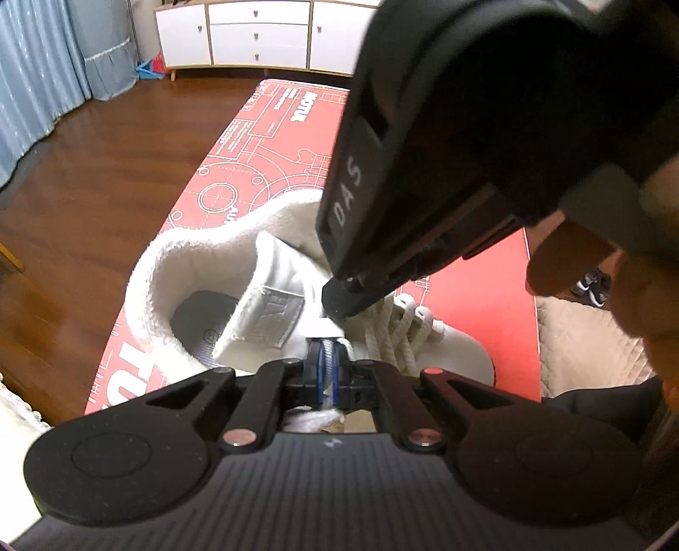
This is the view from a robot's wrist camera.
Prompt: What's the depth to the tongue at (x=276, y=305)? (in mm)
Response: 135 mm.

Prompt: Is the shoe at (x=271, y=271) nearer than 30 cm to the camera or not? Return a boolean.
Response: True

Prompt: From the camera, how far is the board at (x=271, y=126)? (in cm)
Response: 37.4 cm.

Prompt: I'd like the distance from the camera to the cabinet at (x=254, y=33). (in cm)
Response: 138.2 cm.

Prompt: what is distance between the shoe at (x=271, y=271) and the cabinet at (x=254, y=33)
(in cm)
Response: 187.2 cm.

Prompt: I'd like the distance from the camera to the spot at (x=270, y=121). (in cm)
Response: 38.0 cm.

